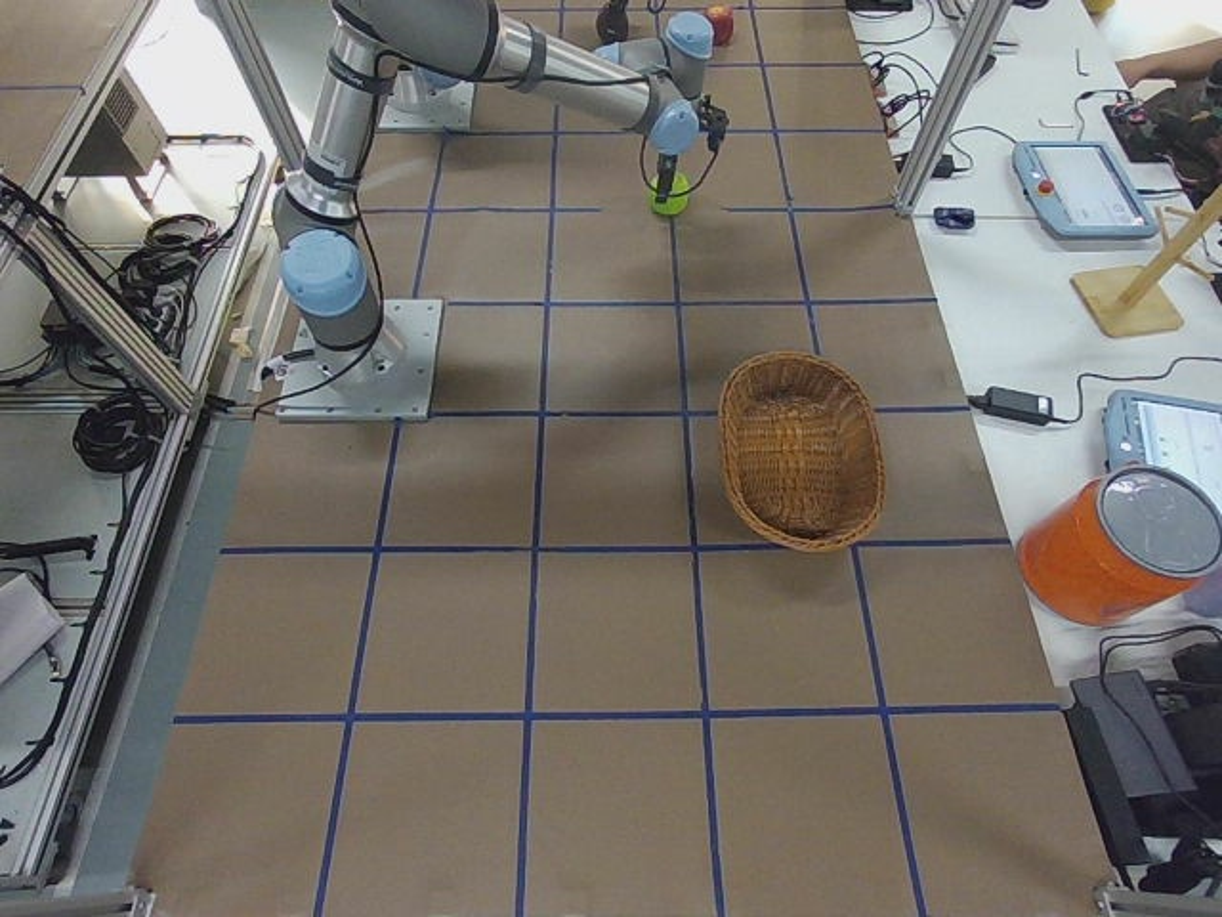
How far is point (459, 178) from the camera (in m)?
1.468
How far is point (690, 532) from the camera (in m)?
1.074
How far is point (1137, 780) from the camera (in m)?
0.898
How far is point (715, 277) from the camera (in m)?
1.332
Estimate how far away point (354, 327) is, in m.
1.089
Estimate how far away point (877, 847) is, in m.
0.867
